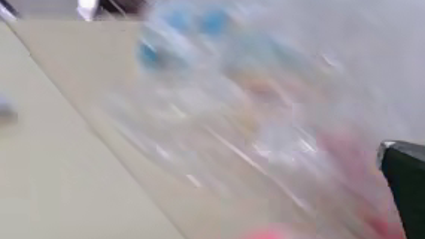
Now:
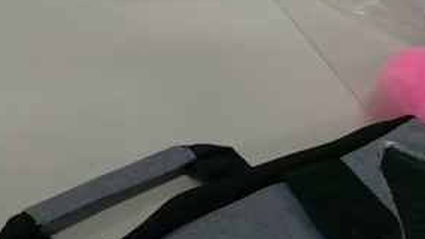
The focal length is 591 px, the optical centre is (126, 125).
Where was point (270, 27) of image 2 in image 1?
[138, 219]
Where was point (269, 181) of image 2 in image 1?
out of view
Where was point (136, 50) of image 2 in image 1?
out of view
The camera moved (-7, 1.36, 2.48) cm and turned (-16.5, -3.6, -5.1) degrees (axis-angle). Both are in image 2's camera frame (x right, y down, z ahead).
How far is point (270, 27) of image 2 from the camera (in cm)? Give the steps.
In image 1: (138, 219)
Lens distortion: small
With the camera's turn undone = (138, 219) rotated by (16.5, 3.6, 5.1) degrees = (175, 50)
Shift in x = 175 - 270 = -95 px
Pixels from centre = 175 - 126 = 49 px
Depth = (focal length * move right - pixels from centre * move ahead) / shift = (591 * (-7) - 49 * 2.48) / (-95) = (-4137 - 121.52) / (-95) = -4258.52 / (-95) = 44.8 cm
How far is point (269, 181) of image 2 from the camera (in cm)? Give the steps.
In image 1: out of view, so can't triangulate
Depth by eye ≈ 26.2 cm
